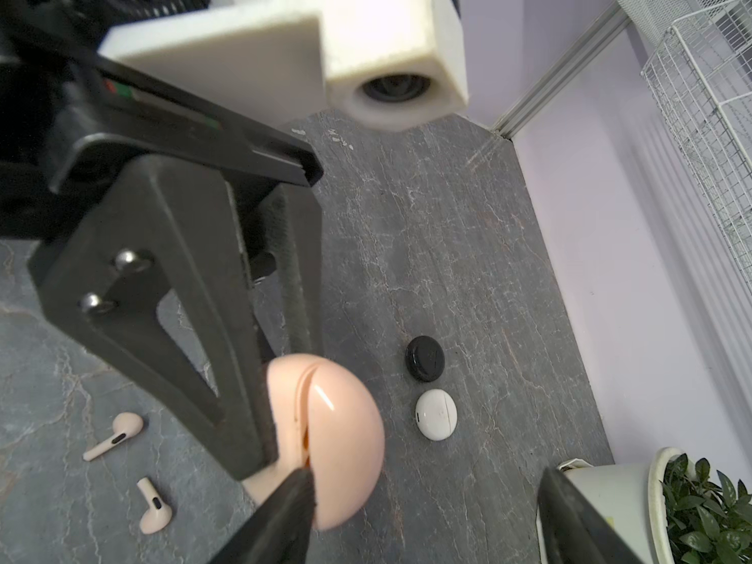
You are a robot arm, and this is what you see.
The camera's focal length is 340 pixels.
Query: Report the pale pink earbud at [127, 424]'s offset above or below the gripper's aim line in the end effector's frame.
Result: down by 3.4 in
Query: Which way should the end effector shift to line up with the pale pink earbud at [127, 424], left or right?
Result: left
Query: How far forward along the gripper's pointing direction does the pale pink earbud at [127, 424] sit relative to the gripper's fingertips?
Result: approx. 4.1 in
